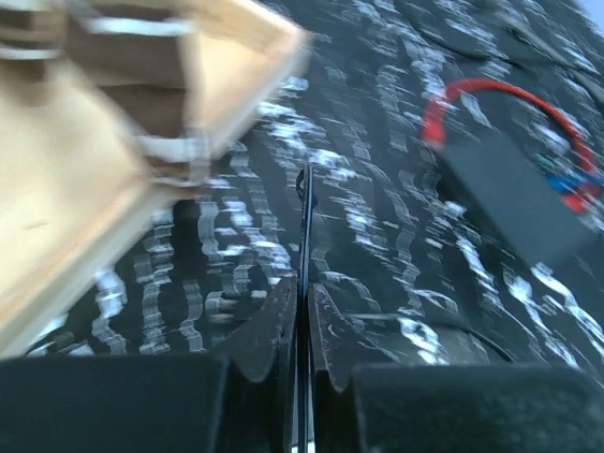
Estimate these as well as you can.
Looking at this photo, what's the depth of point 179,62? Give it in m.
roughly 0.218 metres

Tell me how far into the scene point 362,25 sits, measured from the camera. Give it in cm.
roughly 57.5 centimetres

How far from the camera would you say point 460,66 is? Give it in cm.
roughly 57.5 centimetres

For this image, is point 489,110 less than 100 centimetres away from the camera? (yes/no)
yes

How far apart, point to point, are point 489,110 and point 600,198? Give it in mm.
roughly 174 millimetres

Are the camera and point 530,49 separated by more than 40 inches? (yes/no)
no

